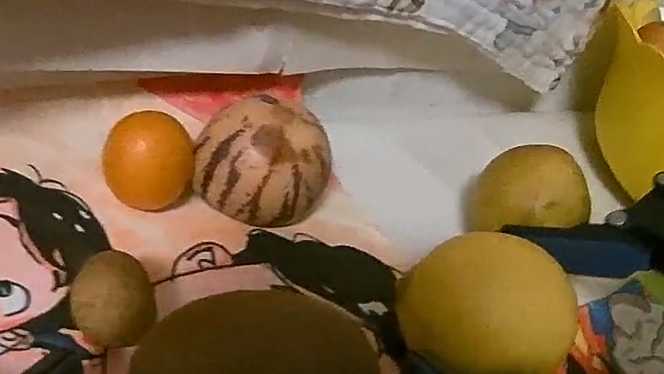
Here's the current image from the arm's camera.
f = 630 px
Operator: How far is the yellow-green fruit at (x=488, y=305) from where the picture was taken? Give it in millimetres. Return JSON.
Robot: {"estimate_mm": 176}
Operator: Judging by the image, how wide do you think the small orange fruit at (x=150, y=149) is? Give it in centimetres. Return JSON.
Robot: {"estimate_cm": 3.3}
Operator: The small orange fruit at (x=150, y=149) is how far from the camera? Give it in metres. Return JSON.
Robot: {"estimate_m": 0.217}
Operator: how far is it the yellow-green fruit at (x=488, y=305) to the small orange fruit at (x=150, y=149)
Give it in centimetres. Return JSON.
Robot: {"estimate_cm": 12.4}
